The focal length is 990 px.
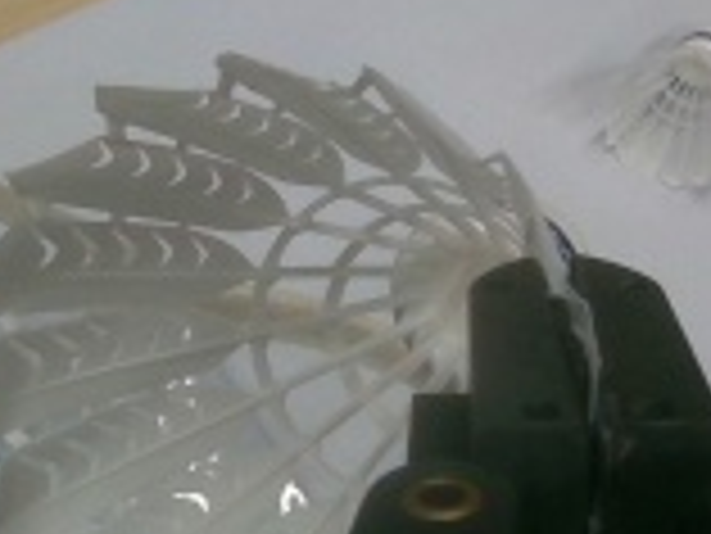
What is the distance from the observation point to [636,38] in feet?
1.52

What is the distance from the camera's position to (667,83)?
452 millimetres

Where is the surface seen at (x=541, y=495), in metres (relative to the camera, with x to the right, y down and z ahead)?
(0.015, 0.019, 0.079)

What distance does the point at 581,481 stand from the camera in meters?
0.08

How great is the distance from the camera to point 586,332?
0.328ft

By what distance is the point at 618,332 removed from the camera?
0.10m

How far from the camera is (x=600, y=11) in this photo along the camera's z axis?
1.540 ft

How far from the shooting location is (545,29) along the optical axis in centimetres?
46.0

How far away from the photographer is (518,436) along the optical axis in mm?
80

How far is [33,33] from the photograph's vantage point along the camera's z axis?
429 mm
